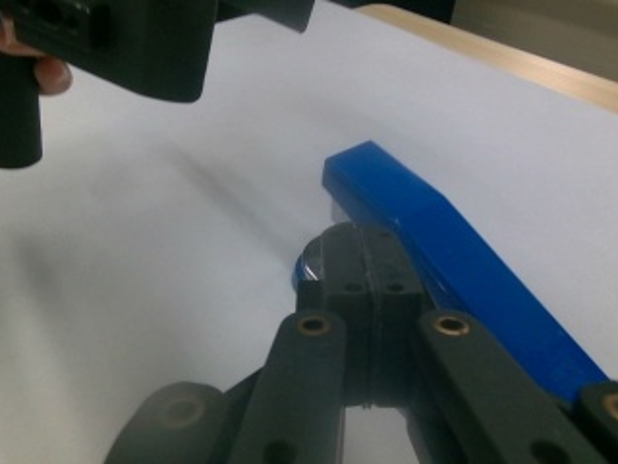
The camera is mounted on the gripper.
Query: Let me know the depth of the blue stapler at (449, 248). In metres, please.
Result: about 0.128 metres
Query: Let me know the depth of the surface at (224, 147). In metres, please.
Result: about 0.269 metres
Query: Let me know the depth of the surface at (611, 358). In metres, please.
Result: about 0.154 metres
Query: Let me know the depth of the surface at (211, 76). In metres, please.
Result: about 0.349 metres
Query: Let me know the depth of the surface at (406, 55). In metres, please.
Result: about 0.365 metres
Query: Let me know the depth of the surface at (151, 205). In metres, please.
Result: about 0.230 metres
